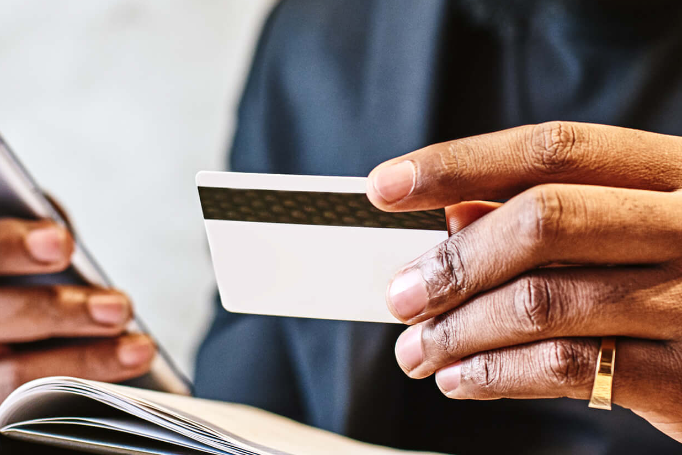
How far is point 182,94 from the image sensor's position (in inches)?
73.4

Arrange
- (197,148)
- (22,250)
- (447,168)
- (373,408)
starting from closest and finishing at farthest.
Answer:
(447,168)
(22,250)
(373,408)
(197,148)

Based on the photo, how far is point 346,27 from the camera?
1.42 meters

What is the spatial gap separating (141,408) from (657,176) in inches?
11.1

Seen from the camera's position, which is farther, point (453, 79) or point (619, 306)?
point (453, 79)

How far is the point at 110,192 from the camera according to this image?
1867mm

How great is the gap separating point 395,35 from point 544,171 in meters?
0.82

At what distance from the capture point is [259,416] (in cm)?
77

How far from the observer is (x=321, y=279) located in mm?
587

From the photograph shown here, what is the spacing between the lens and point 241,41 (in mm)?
1852

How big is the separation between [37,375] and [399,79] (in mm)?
533

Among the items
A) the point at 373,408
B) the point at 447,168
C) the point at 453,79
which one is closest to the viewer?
the point at 447,168

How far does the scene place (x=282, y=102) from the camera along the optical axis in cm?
144

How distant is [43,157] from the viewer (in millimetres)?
1884

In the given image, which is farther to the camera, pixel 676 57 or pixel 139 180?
pixel 139 180

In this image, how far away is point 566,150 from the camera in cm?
53

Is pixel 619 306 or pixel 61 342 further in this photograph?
pixel 61 342

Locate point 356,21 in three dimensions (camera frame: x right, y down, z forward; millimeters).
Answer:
(19, -253, 1419)

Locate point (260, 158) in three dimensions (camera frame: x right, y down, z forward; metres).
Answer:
(-0.10, -0.09, 1.45)

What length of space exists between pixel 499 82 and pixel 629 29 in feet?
0.52

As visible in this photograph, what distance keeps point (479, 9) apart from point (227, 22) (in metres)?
0.64

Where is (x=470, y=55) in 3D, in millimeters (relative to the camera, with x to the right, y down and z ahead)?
(154, -204, 1374)

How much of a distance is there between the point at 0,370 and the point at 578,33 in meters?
0.73
